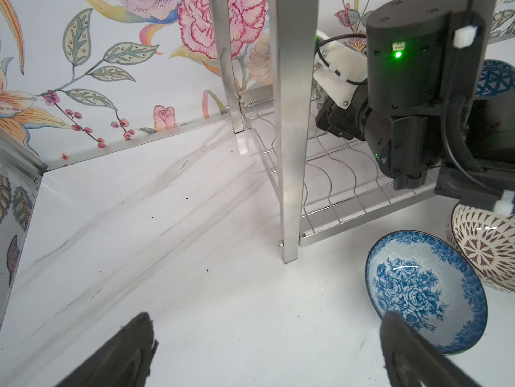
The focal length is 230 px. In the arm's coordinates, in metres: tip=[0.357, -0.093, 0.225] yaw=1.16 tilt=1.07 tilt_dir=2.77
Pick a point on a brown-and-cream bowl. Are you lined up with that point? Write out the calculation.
Brown-and-cream bowl: pixel (508, 250)
Going straight down, the gripper lands at: (279, 351)
Offset right in the picture ~ 0.296 m
Offset up in the picture ~ 0.095 m
Picture right, in the arm's axes = (cos(yaw), sin(yaw)) = (cos(1.16), sin(1.16)) = (0.399, 0.917)
Picture up, in the arm's axes = (-sin(yaw), cos(yaw)) = (-0.917, 0.399)
Move = offset right * picture right + offset up * picture up = 0.296 * (0.399, 0.917) + 0.095 * (-0.917, 0.399) = (0.031, 0.309) m
New position = tip + move = (0.357, -0.093) + (0.031, 0.309) = (0.388, 0.216) m
Length of the move = sqrt(0.031**2 + 0.309**2) = 0.311 m
Lined up (within 0.02 m)? 0.311 >= 0.02, so no
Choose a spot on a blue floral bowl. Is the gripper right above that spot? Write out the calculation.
Blue floral bowl: pixel (419, 290)
Going straight down, the gripper lands at: (279, 351)
Offset right in the picture ~ 0.175 m
Offset up in the picture ~ 0.056 m
Picture right, in the arm's axes = (cos(yaw), sin(yaw)) = (cos(1.16), sin(1.16)) = (0.399, 0.917)
Picture up, in the arm's axes = (-sin(yaw), cos(yaw)) = (-0.917, 0.399)
Move = offset right * picture right + offset up * picture up = 0.175 * (0.399, 0.917) + 0.056 * (-0.917, 0.399) = (0.018, 0.183) m
New position = tip + move = (0.357, -0.093) + (0.018, 0.183) = (0.375, 0.090) m
Length of the move = sqrt(0.018**2 + 0.183**2) = 0.184 m
Lined up (within 0.02 m)? 0.184 >= 0.02, so no
